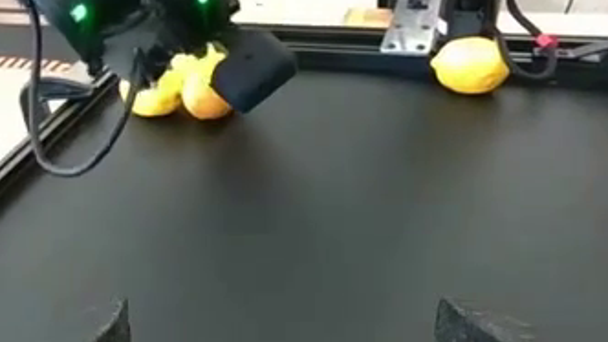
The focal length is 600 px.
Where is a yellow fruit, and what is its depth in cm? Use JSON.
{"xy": [469, 64], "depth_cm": 56.3}
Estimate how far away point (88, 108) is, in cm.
62.7
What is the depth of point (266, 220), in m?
0.461
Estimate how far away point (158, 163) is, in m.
0.539
